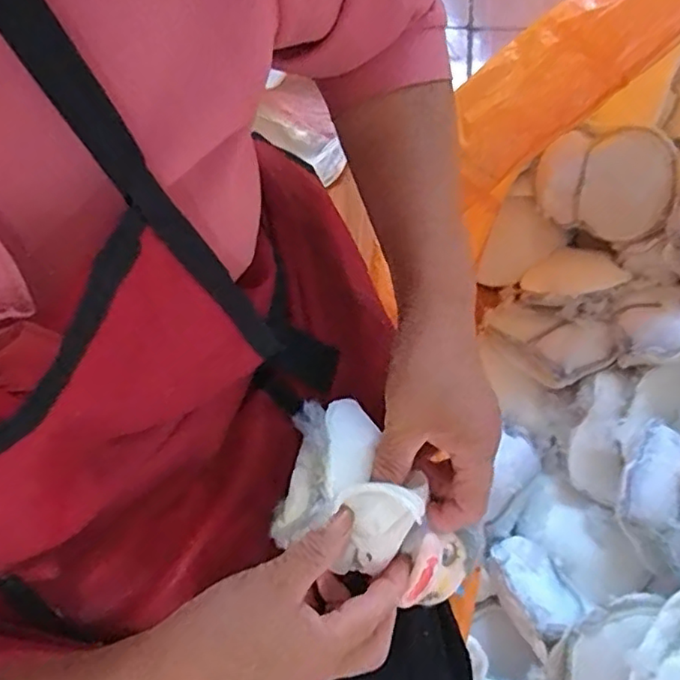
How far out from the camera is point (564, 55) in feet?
1.812

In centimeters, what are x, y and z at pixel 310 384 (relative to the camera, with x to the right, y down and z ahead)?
(-1.9, 2.9, 39.3)

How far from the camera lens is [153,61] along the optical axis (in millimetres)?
202

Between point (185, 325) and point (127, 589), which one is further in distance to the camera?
point (127, 589)

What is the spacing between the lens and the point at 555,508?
72.0 cm

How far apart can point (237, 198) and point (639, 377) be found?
57.2 centimetres

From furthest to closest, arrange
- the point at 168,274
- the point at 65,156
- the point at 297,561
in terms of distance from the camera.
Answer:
the point at 297,561
the point at 168,274
the point at 65,156

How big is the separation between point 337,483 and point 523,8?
0.996 m

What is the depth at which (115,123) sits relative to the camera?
18.8 cm

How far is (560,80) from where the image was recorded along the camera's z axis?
0.567 m

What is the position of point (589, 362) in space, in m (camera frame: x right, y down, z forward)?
(0.313, 0.028, 0.731)

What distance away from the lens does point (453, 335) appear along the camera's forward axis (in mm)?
348

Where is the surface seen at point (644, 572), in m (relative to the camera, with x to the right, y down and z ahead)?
(0.339, 0.258, 0.657)

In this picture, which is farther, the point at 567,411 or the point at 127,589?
the point at 567,411

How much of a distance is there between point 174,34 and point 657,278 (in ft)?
2.215

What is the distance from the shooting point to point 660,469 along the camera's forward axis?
24.62 inches

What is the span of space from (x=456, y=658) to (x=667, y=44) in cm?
55.0

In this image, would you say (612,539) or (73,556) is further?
(612,539)

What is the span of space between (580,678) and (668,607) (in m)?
0.110

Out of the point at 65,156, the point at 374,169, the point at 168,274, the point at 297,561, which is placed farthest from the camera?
the point at 374,169

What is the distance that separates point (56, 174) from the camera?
0.639ft

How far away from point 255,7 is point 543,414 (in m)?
0.640

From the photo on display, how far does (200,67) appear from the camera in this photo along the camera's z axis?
0.214 metres
